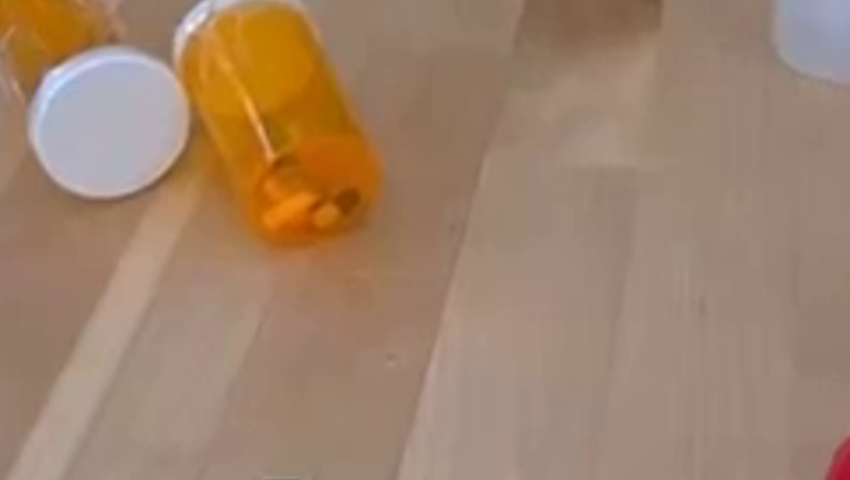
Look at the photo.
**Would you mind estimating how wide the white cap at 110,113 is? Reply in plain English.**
It measures about 45 mm.

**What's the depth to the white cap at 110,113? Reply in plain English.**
Its depth is about 320 mm.

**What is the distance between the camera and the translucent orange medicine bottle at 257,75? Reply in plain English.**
About 317 mm from the camera.

